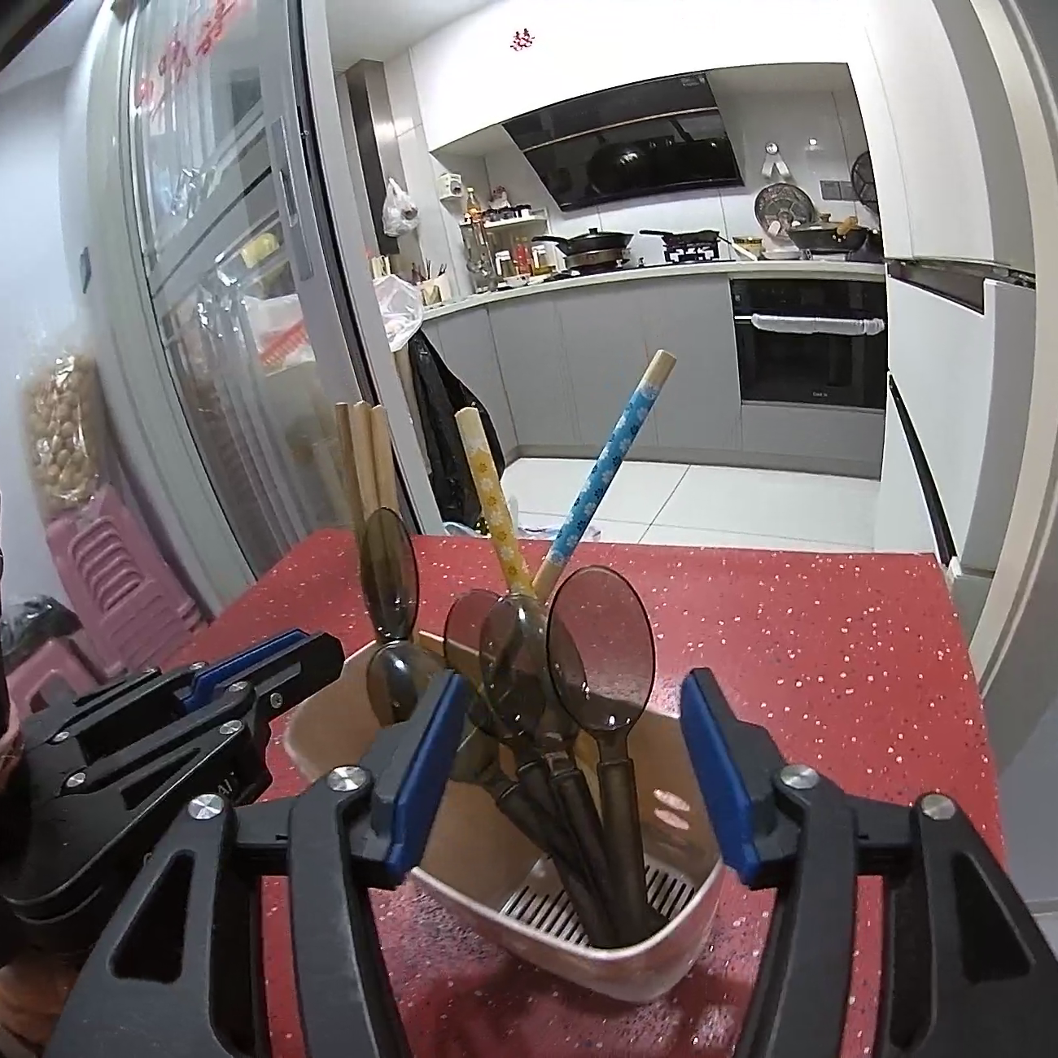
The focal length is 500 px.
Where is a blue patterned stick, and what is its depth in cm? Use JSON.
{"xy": [635, 413], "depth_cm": 16.1}
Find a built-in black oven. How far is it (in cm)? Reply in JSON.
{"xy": [811, 339], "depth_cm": 144.9}
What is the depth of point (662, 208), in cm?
181.8
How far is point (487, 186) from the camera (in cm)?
204.3
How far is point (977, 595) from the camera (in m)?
0.37
